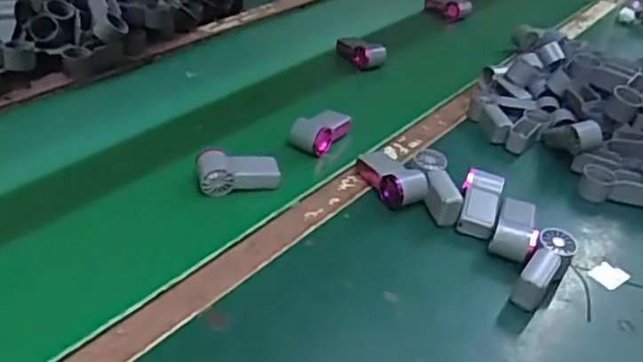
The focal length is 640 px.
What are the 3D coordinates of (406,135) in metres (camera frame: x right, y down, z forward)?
(0.116, -0.063, 0.871)

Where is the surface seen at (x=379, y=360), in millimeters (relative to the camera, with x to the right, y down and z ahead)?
(51, 158, 560)

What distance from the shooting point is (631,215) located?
79.5 centimetres

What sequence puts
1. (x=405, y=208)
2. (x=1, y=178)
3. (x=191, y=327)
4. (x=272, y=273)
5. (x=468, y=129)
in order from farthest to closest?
(x=468, y=129) → (x=1, y=178) → (x=405, y=208) → (x=272, y=273) → (x=191, y=327)

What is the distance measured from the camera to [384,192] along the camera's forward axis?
2.363 feet

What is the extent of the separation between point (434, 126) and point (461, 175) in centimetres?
9.1

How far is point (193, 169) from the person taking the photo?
744 millimetres

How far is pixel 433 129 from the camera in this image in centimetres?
89.7

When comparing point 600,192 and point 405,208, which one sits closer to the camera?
point 405,208

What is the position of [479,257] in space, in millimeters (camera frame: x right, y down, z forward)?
(170, 83, 686)

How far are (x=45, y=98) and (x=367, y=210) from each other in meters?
0.473

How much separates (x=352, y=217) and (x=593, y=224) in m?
0.313

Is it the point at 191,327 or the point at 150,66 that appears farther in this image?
the point at 150,66

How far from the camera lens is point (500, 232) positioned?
67.9cm

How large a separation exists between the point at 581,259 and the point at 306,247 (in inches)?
12.51

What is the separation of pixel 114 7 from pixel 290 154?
38.5cm

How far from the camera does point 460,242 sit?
70.5cm

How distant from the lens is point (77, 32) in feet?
3.078

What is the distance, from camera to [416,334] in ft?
1.936

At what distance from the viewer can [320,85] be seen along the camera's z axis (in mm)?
1139

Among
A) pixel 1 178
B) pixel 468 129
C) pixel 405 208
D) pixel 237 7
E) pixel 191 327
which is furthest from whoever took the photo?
pixel 237 7

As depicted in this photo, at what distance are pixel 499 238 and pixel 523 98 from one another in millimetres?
356
